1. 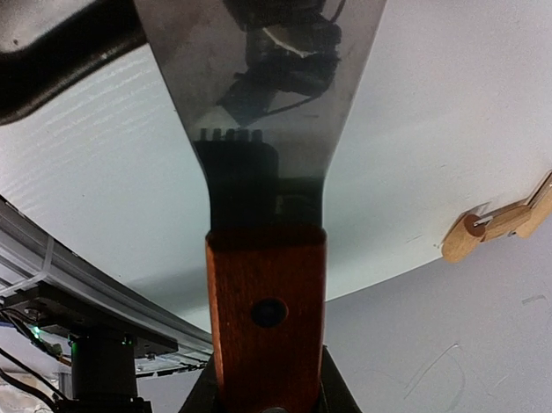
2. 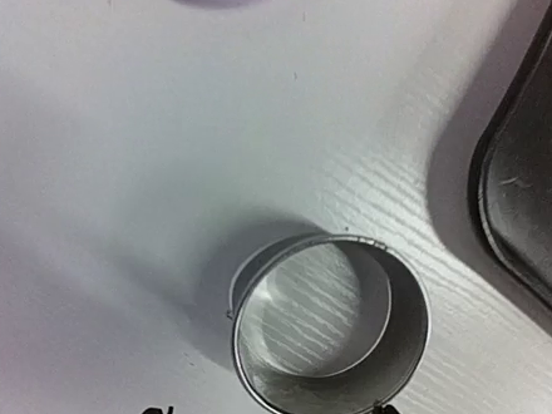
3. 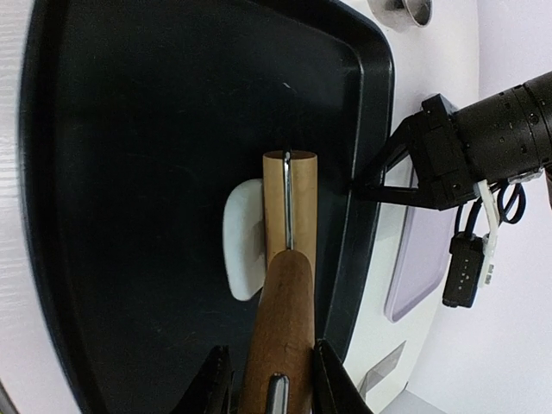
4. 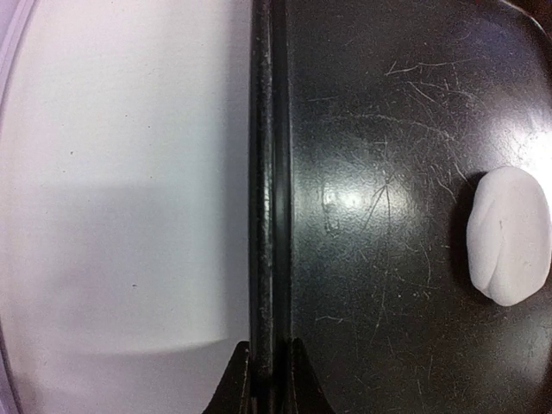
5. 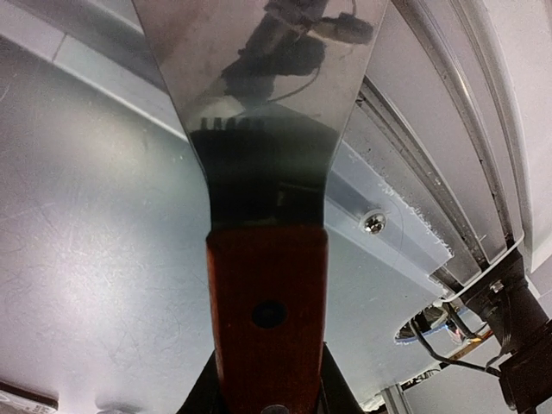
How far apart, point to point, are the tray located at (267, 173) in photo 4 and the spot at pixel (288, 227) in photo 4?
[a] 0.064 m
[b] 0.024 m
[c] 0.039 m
b
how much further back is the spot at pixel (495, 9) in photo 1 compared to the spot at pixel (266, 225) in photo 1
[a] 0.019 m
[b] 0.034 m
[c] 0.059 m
b
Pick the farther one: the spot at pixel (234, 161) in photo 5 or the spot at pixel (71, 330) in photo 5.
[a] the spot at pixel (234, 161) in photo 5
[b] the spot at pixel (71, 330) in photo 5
b
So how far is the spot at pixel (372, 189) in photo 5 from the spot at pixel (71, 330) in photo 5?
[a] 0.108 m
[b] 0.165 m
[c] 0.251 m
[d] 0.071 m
b
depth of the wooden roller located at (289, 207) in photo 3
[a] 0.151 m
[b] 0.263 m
a
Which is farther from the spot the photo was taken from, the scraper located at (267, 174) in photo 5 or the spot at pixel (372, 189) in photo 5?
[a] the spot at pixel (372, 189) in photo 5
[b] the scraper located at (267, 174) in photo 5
a
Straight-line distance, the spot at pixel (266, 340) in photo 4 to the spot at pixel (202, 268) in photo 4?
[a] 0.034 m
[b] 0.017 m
a
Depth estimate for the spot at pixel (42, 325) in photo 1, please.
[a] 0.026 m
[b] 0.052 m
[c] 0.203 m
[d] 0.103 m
c
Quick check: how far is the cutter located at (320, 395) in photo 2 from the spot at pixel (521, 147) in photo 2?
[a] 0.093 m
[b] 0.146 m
b
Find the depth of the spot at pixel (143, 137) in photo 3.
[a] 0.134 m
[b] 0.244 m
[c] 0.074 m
a
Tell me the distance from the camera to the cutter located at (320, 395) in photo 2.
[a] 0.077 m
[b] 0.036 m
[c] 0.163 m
c
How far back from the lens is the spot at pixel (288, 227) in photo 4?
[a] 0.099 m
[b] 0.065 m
a
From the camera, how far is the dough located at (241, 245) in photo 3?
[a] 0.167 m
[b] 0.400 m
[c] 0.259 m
a
